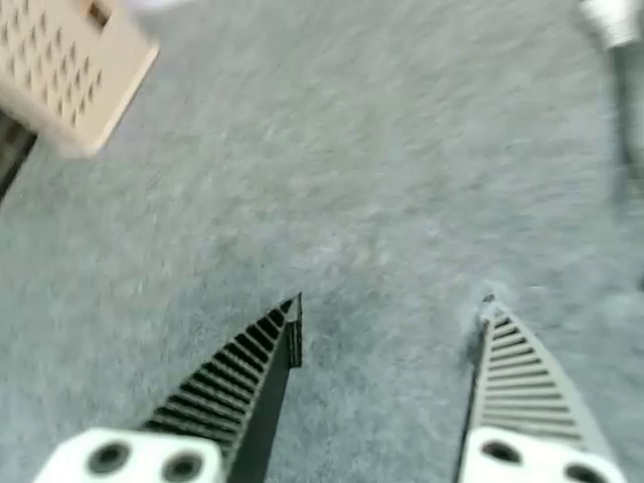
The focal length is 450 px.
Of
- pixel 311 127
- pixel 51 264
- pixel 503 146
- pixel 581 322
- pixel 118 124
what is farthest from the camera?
pixel 118 124

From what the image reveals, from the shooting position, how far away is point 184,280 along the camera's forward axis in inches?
12.42

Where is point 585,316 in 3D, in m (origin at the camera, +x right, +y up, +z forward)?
(0.122, -0.035, 0.211)

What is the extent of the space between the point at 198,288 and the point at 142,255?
67mm

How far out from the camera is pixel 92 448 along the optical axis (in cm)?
7.4

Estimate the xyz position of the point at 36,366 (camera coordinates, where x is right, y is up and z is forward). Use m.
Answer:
(-0.206, -0.091, 0.330)

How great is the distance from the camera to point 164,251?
33.6cm

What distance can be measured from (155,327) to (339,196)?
15.1 cm

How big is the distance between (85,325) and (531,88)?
1.123ft

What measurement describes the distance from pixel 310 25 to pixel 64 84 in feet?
0.715

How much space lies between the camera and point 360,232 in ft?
0.914

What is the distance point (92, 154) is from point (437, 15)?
32.9 centimetres

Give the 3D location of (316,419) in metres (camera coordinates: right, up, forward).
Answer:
(-0.002, -0.092, 0.236)

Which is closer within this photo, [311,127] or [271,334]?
[271,334]

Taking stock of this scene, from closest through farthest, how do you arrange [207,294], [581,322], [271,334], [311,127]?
[271,334]
[581,322]
[207,294]
[311,127]

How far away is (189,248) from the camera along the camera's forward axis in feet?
1.076

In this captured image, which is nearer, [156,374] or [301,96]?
[156,374]

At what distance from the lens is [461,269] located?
24.4 cm

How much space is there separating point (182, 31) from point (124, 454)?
1.615 feet

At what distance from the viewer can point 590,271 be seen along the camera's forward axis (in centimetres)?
21.9

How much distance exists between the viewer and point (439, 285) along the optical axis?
24.4 centimetres

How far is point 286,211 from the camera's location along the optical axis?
1.016 ft
